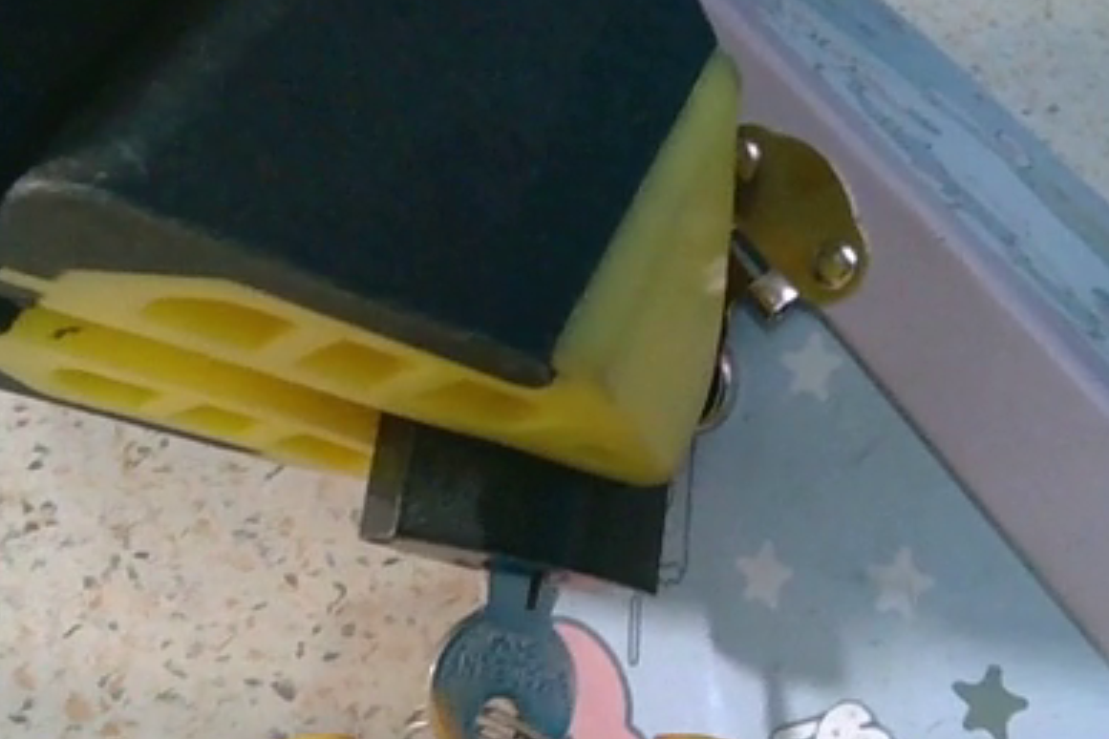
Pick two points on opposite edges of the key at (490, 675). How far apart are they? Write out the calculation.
Actual span ≈ 1.4 cm
Edge pixels: (431, 672), (574, 681)
Span in the image = √((574 − 431)² + (681 − 672)²) = 143 px
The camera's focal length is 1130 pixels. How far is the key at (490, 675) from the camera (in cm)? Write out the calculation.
Distance from the camera = focal length × actual span ÷ span in the image = 1130 × 1.4 ÷ 143 = 11.1 cm
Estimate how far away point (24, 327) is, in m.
0.092
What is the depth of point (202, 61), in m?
0.066
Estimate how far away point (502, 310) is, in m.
0.075
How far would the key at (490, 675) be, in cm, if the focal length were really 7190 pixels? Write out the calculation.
Distance from the camera = focal length × actual span ÷ span in the image = 7190 × 1.4 ÷ 143 = 70.4 cm
